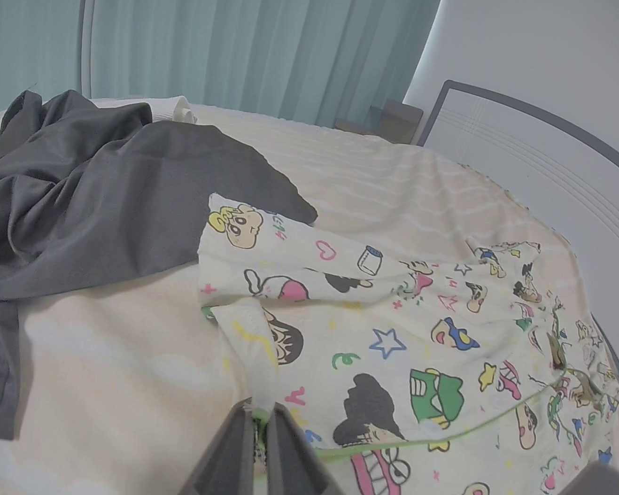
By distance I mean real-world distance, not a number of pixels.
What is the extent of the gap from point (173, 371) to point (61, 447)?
2.62 inches

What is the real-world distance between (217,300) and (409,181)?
1.865ft

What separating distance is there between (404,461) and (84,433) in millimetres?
158

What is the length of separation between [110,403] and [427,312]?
0.23m

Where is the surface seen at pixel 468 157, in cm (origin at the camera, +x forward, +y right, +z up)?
(97.8, 69.9, 39.8)

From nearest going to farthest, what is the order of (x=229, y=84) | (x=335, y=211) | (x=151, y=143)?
(x=151, y=143)
(x=335, y=211)
(x=229, y=84)

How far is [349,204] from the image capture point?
0.37 meters

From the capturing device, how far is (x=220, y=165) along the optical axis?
0.22 m

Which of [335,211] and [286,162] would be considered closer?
[335,211]

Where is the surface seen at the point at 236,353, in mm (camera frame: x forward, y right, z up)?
(107, -34, -51)

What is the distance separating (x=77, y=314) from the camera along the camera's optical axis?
0.09 metres

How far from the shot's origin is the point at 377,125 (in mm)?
1470

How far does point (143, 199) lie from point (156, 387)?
12.1cm

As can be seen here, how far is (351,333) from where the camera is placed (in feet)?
0.48

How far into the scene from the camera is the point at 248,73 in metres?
1.06

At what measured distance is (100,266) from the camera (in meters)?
0.10

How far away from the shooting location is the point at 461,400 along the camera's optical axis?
13.0 centimetres

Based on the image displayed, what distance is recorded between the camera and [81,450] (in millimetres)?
51

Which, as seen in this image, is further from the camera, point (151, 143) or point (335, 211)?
point (335, 211)

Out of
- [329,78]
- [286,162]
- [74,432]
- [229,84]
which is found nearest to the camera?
[74,432]

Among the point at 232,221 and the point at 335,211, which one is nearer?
the point at 232,221

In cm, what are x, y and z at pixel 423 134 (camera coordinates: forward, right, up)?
(122.2, 61.7, 59.8)

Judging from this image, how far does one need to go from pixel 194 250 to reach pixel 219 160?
11.5 centimetres
